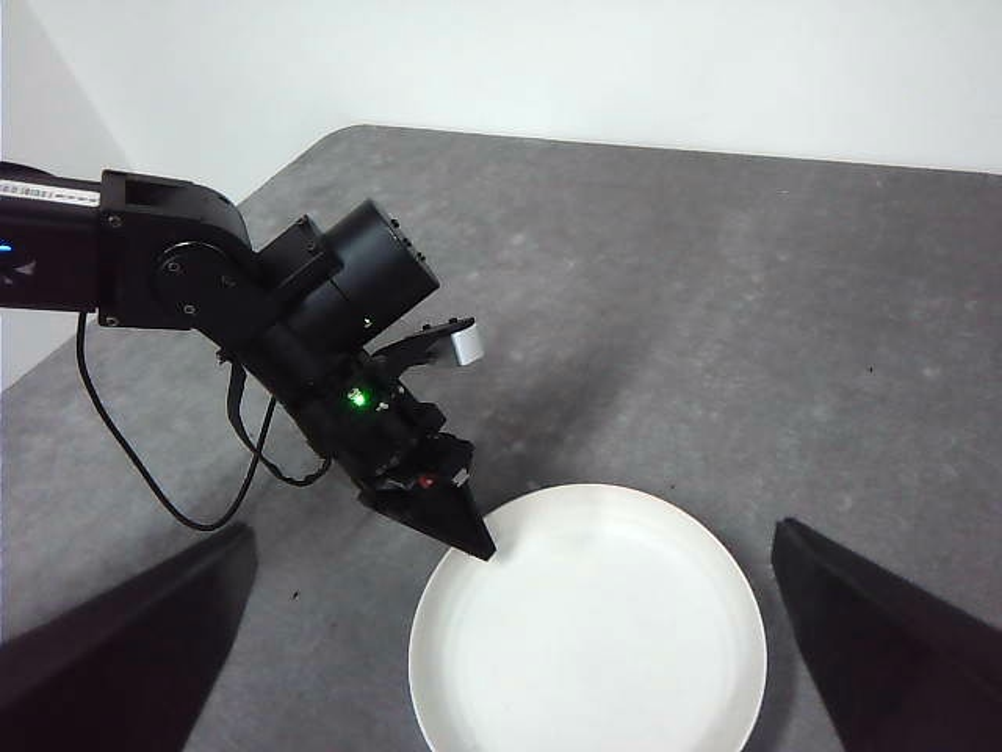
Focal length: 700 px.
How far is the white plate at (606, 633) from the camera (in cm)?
42.6
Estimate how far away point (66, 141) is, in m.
1.297
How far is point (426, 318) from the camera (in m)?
0.694
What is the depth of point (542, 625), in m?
0.446
